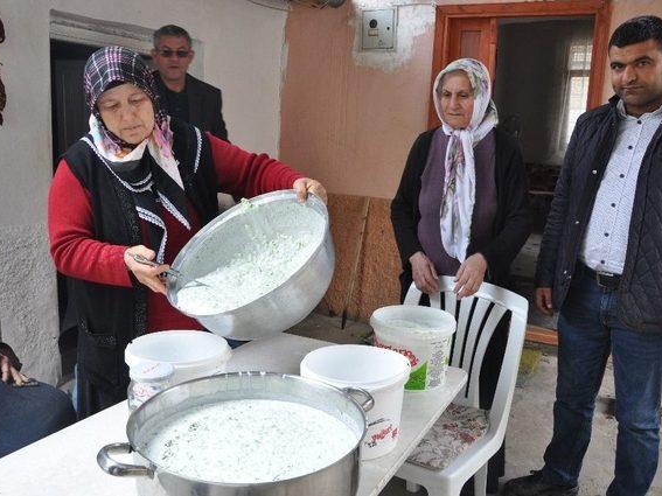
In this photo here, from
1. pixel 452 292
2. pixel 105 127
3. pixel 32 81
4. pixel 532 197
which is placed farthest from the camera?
pixel 532 197

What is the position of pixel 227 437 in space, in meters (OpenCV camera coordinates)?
(-0.17, 0.31, 0.96)

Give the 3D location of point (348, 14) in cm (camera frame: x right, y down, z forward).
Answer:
(12, -163, 409)

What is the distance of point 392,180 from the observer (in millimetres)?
4138

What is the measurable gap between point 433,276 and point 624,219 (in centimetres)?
66

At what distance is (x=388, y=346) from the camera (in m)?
1.41

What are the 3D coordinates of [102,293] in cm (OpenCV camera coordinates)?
(-63, 13, 163)

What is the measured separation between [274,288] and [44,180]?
1.96 meters

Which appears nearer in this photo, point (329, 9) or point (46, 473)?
point (46, 473)

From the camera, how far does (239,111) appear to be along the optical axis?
390 cm

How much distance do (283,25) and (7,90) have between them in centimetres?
231

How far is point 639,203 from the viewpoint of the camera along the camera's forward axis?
6.08 feet

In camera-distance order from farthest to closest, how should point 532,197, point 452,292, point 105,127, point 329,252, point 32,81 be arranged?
point 532,197 → point 32,81 → point 452,292 → point 105,127 → point 329,252

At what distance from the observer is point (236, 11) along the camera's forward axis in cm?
370

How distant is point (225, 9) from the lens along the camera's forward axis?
3.59 meters

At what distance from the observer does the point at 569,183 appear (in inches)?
84.6

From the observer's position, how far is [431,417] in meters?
1.33

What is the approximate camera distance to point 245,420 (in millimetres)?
1020

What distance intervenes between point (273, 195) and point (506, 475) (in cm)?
175

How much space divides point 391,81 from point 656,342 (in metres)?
2.66

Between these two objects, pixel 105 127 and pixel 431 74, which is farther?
pixel 431 74

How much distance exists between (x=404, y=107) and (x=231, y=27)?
125cm
